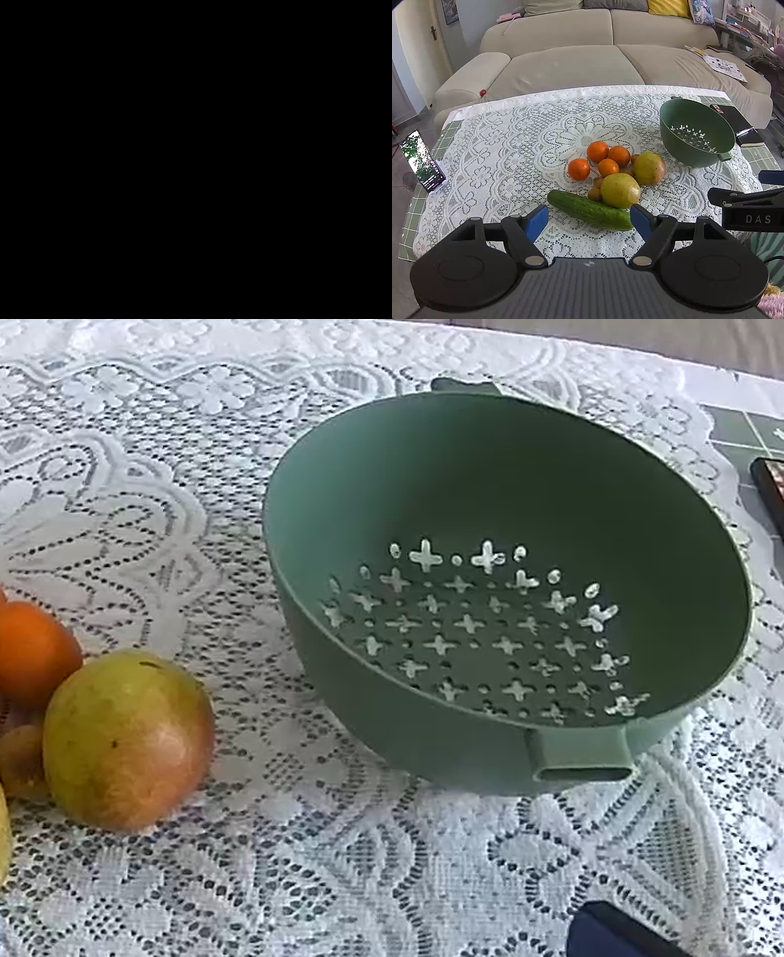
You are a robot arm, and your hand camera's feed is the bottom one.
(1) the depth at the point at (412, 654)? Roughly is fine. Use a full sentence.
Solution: The distance from the camera to the point at (412, 654) comes out to 40 cm.
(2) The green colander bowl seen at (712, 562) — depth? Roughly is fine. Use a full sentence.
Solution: The distance from the camera to the green colander bowl seen at (712, 562) comes out to 37 cm.
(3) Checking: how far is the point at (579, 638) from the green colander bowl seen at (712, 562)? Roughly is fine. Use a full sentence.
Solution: The distance separating the point at (579, 638) and the green colander bowl seen at (712, 562) is roughly 8 cm.
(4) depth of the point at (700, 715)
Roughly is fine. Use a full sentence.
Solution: The point at (700, 715) sits 40 cm from the camera.
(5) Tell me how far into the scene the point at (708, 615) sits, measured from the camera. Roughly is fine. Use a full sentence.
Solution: The range from the camera to the point at (708, 615) is 36 cm.
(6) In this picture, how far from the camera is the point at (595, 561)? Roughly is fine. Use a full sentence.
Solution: The scene depth at the point at (595, 561) is 43 cm.
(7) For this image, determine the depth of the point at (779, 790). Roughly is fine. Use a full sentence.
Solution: The camera sees the point at (779, 790) at a depth of 38 cm.
